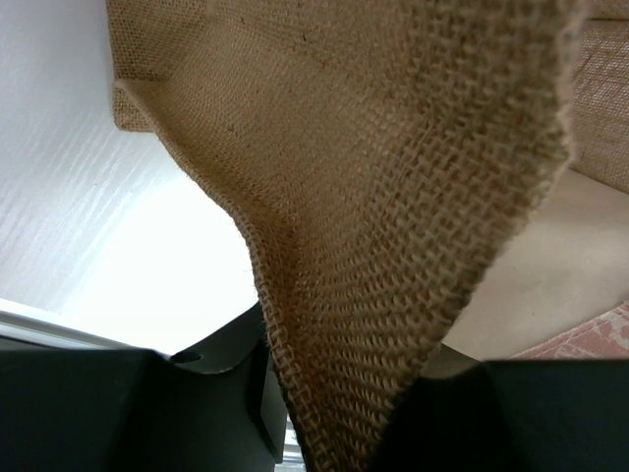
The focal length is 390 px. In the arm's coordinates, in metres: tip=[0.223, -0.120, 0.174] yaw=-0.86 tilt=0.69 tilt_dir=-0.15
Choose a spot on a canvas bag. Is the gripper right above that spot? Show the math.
Canvas bag: at (376, 142)
Where the gripper would land: (205, 182)
Gap right in the picture ~ -0.014 m (as if seen from straight overhead; perspective puts the point's pixel right of the landing spot)
Gap up in the picture ~ 0.065 m
Picture right, in the arm's axes = (cos(yaw), sin(yaw)) = (cos(-0.86), sin(-0.86)) = (0.652, -0.758)
Picture up, in the arm's axes = (-sin(yaw), cos(yaw)) = (0.758, 0.652)
Move = gap right * picture right + gap up * picture up = -0.014 * (0.652, -0.758) + 0.065 * (0.758, 0.652) = (0.040, 0.053) m
Goal = tip + move = (0.223, -0.120) + (0.040, 0.053) = (0.263, -0.067) m
Distance to move = sqrt(0.040**2 + 0.053**2) = 0.066 m
Lined up (within 0.02 m)? 0.066 >= 0.02, so no
